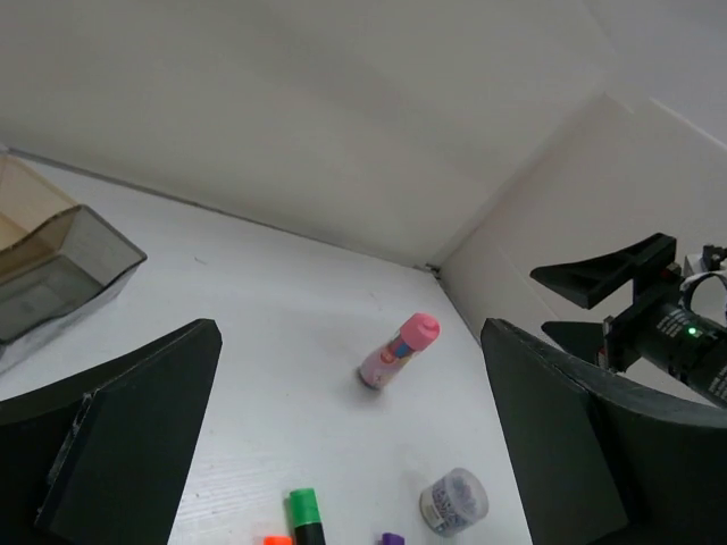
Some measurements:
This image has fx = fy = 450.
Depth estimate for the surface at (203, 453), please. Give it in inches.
15.5
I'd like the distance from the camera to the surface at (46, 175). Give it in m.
0.503
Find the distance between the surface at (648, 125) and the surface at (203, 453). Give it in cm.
88.6
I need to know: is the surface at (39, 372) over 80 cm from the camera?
No
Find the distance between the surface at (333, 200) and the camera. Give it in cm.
79.5
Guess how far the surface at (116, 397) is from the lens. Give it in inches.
3.5
